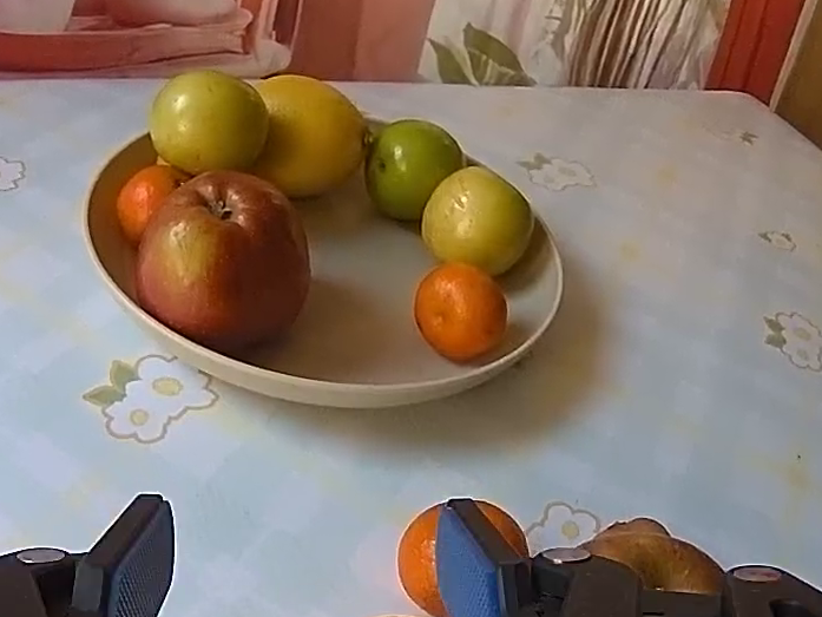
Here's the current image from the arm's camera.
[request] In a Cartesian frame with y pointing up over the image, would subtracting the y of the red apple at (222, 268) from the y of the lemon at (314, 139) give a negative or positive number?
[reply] Positive
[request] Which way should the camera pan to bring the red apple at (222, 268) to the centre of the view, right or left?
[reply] Left
